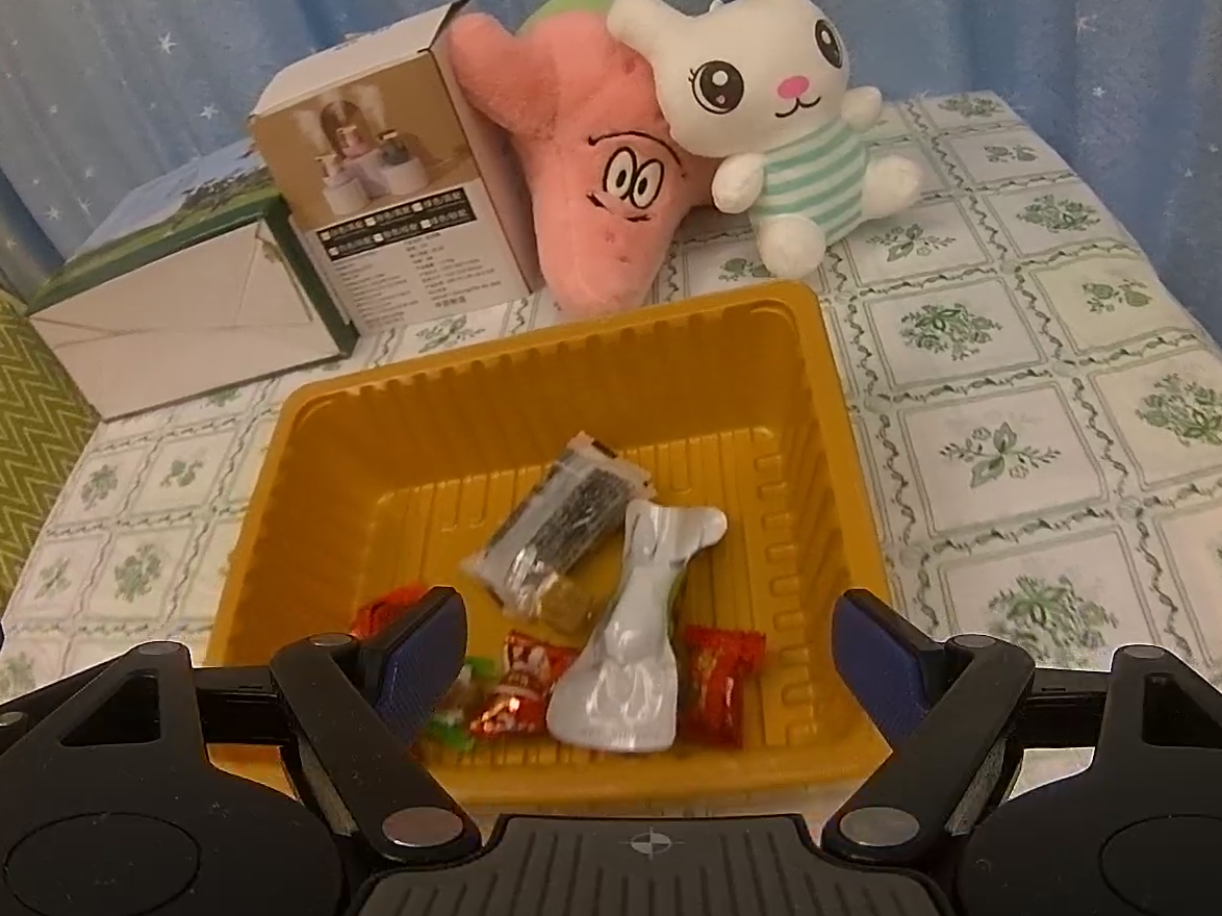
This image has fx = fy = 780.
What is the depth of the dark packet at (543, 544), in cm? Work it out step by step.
Real span ≈ 8.5 cm
Opposite edges: (497, 598), (621, 457)
Span in the image = √((621 - 497)² + (598 - 457)²) = 188 px
Distance = focal length · real span / span in the image = 780 · 8.5 / 188 = 35.3 cm
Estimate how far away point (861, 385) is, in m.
0.377
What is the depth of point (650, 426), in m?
0.371
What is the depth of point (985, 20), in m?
0.549
